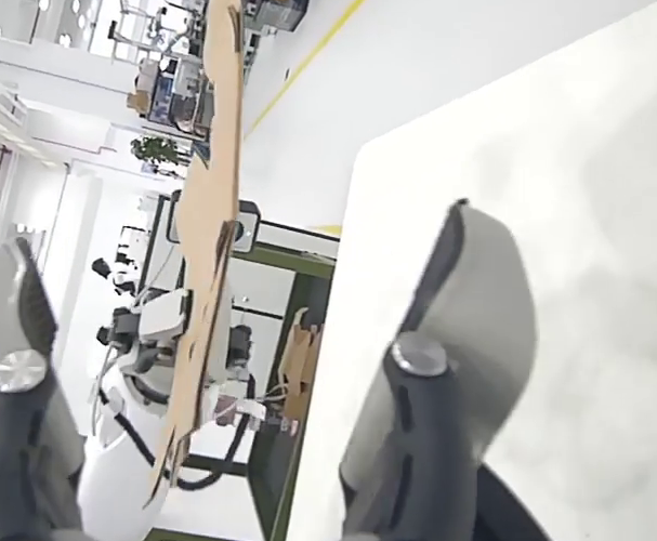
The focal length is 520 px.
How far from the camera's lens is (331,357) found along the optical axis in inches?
26.63

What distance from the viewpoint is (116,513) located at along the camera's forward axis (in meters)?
0.374

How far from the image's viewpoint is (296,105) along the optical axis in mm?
3747

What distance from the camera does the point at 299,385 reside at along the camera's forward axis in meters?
1.130

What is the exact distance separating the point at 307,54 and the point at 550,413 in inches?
148.12

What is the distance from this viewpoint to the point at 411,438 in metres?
0.076

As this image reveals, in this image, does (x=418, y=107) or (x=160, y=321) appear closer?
(x=160, y=321)

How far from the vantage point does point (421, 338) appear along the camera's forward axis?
0.287 feet

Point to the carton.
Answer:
[214, 203]

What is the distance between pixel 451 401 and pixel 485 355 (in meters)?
0.013

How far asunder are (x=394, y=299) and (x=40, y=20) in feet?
24.106

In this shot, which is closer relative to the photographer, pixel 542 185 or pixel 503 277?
pixel 503 277

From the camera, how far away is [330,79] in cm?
310.4

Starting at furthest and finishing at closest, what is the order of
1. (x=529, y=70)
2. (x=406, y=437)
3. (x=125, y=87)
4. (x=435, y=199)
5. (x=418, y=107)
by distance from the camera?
(x=125, y=87) > (x=418, y=107) > (x=435, y=199) > (x=529, y=70) > (x=406, y=437)

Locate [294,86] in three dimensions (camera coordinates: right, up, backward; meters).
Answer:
(-0.267, 1.442, -3.876)

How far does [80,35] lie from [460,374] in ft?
24.313

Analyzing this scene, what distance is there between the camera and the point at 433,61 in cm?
193.2

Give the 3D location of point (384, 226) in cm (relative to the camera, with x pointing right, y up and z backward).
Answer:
(6.1, 5.4, -60.9)
